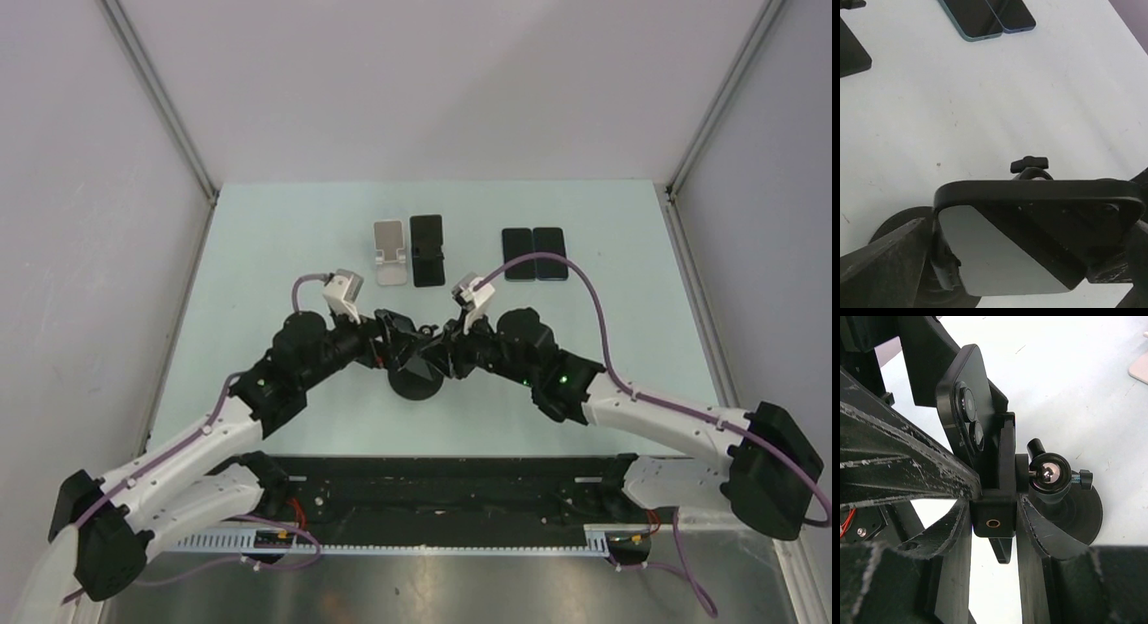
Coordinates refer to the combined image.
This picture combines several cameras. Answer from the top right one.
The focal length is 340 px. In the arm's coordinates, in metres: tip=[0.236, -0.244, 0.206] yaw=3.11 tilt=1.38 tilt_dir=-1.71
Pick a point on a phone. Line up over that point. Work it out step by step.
Phone: at (1008, 249)
Going straight down, the gripper lands at: (1024, 218)
Error right in the image ≈ -0.005 m
Error up in the image ≈ -0.014 m
Image right, in the arm's axes = (cos(yaw), sin(yaw)) = (cos(3.11), sin(3.11)) = (-1.000, 0.032)
Image up, in the arm's axes = (-sin(yaw), cos(yaw)) = (-0.032, -1.000)
Move = error right * image right + error up * image up = -0.005 * (-1.000, 0.032) + (-0.014) * (-0.032, -1.000) = (0.005, 0.014) m
Target = tip + move = (0.236, -0.244) + (0.005, 0.014) = (0.241, -0.230) m
Length of the move = sqrt(0.005^2 + 0.014^2) = 0.015 m
Lined up before moving (within 0.02 m)? 0.015 < 0.02, so yes
